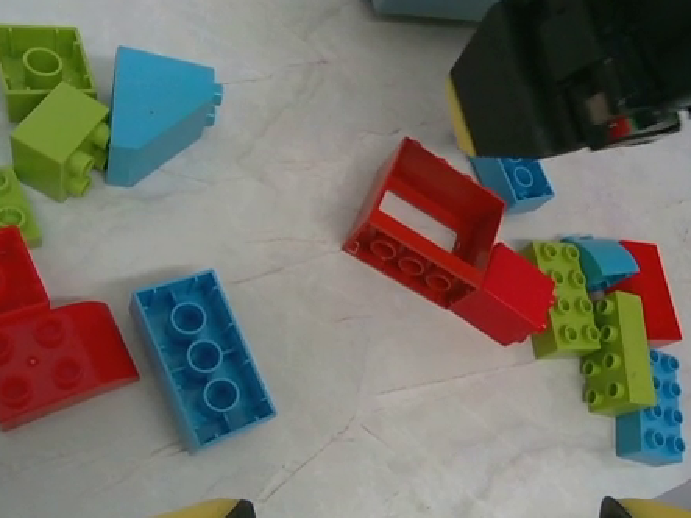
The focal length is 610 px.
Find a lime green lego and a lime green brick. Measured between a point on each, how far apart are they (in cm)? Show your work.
Lime green lego: at (63, 139), depth: about 22.3 cm
Lime green brick: at (616, 373), depth: about 32.9 cm
Offset in the image plane: about 25.6 cm
Depth offset = 32.9 - 22.3 = 10.6 cm
Total distance = sqrt(offset in the image plane^2 + depth offset^2) = sqrt(25.6^2 + 10.6^2) = 27.7 cm
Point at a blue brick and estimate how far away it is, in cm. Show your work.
Pixel: (211, 381)
Edge pixels: (170, 282), (233, 433)
Apparent size = sqrt((233 - 170)^2 + (433 - 282)^2) = 164 px
Physical size: about 6.2 cm
Depth = focal length * physical size / apparent size = 610 * 6.2 / 164 = 23.1 cm
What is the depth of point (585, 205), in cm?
40.3
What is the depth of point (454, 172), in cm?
31.5
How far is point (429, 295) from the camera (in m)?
0.31
